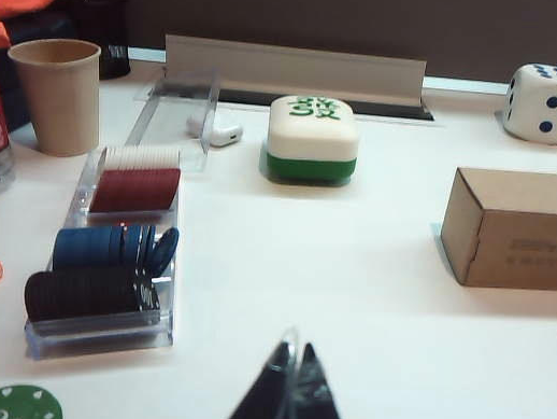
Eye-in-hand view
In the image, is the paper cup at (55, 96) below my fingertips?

no

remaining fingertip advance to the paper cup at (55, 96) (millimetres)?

341 millimetres

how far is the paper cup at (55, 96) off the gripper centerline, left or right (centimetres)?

24.6 centimetres left

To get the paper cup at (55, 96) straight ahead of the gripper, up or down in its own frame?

down

